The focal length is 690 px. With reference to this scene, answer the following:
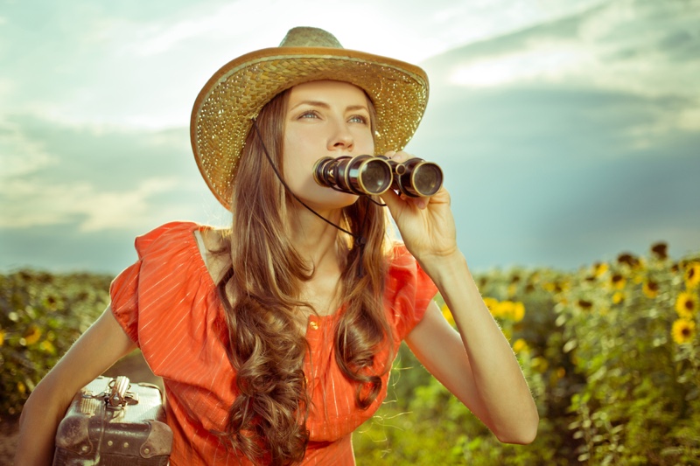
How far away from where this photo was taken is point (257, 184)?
2439mm

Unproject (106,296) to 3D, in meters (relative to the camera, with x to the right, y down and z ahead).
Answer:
(-2.11, 0.55, 5.93)

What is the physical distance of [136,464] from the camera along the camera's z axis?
7.12 feet

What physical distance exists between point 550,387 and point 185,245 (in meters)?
3.14

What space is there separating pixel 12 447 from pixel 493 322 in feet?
8.43

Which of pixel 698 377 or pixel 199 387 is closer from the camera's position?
pixel 199 387

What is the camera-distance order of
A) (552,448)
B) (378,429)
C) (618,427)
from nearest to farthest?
(618,427)
(552,448)
(378,429)

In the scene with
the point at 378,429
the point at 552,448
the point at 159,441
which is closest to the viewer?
the point at 159,441

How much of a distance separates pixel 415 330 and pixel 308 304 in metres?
0.44

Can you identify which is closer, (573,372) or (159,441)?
(159,441)

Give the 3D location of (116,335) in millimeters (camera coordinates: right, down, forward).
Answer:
(-811, 356, 2387)

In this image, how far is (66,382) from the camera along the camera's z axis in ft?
7.70

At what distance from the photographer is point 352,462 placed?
2598 millimetres

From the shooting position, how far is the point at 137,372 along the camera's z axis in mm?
4828

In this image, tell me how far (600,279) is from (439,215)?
9.35ft

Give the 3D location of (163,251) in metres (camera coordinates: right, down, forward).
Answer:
(-0.65, 0.06, 2.41)

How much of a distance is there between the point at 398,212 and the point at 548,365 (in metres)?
3.11

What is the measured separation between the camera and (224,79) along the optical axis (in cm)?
238

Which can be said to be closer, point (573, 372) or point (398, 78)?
point (398, 78)

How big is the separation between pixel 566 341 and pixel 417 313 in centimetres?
286

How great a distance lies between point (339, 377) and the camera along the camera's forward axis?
235 centimetres

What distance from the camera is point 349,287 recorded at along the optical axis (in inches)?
98.9

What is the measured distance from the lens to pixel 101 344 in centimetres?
236
